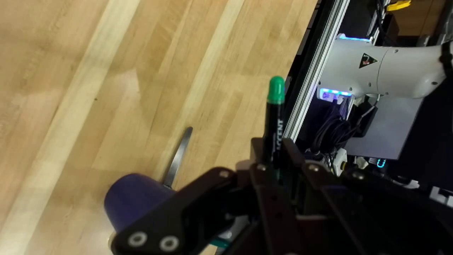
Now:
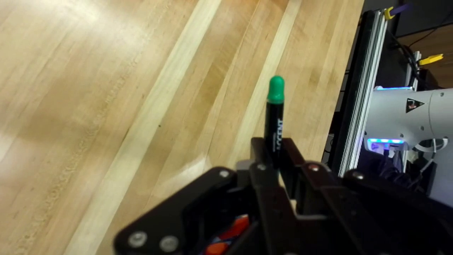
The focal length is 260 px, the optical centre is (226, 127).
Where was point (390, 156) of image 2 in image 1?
[338, 102]
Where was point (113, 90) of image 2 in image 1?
[32, 63]
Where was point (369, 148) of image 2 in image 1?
[320, 96]
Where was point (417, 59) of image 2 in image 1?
[385, 4]
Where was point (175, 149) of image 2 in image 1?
[115, 121]
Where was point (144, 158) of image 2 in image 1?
[80, 134]
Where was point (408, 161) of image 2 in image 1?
[354, 105]
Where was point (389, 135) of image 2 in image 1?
[340, 87]
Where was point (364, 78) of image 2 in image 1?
[328, 26]
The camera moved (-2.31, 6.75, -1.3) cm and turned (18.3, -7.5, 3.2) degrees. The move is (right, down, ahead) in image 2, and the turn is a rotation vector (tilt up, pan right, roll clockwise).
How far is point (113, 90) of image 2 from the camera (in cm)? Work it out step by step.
In image 1: (32, 63)
Lens distortion: small
With the camera's turn undone = (32, 63) rotated by (-18.3, 7.5, -3.2) degrees = (83, 158)
Shift in y = 158 - 90 = 68 px
Pixels from centre = 158 - 127 = 31 px
Depth = (focal length * move down - pixels from centre * move ahead) / shift = (260 * 6.75 - 31 * (-1.3)) / 68 = (1755 - (-40.3)) / 68 = 1795.3 / 68 = 26.4 cm
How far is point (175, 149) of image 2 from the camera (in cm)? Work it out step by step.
In image 1: (115, 121)
Lens distortion: small
With the camera's turn undone = (115, 121) rotated by (-18.3, 7.5, -3.2) degrees = (151, 210)
Shift in y = 210 - 149 = 61 px
Pixels from centre = 210 - 127 = 83 px
Depth = (focal length * move down - pixels from centre * move ahead) / shift = (260 * 6.75 - 83 * (-1.3)) / 61 = (1755 - (-107.9)) / 61 = 1862.9 / 61 = 30.5 cm
